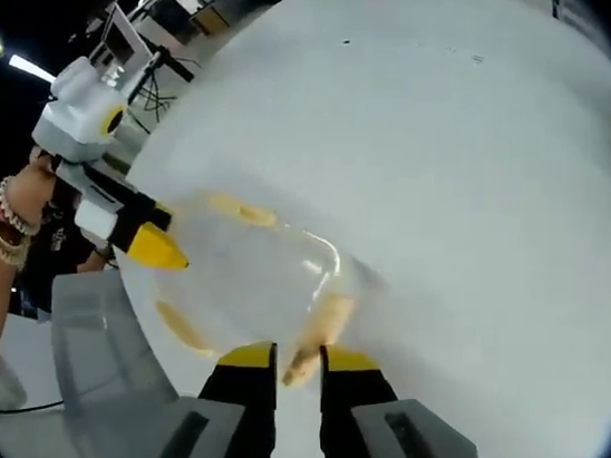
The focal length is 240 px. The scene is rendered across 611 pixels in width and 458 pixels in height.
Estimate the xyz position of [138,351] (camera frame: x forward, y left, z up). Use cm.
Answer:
(28.5, 28.1, -20.5)

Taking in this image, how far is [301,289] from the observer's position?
0.207 metres

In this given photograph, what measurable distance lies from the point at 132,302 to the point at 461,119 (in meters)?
0.558

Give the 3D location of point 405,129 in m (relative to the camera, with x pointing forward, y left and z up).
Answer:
(0.215, -0.104, 0.104)

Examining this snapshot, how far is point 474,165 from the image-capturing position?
0.174m

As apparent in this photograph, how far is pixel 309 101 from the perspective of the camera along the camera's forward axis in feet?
0.939

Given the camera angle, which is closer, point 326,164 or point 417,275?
point 417,275

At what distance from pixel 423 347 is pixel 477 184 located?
147mm

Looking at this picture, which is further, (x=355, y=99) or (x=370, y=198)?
(x=355, y=99)

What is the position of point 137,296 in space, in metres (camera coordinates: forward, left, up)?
(0.326, 0.295, -0.116)

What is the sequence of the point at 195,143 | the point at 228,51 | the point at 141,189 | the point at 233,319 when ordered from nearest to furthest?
the point at 233,319 < the point at 195,143 < the point at 141,189 < the point at 228,51

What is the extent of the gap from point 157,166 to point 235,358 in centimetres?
49.4

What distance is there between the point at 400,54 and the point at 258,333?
40.8 centimetres

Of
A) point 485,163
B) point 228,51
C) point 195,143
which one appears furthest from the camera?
point 228,51

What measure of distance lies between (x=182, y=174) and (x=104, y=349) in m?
0.340

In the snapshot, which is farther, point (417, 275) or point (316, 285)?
point (316, 285)

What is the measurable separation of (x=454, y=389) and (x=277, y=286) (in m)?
0.187

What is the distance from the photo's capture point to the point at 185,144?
40.2 centimetres

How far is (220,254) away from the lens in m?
0.264

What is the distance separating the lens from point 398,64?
0.249 m

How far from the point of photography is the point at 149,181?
0.431 m

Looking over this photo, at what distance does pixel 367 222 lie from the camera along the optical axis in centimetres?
20.3

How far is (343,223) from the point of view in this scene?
21.2 cm
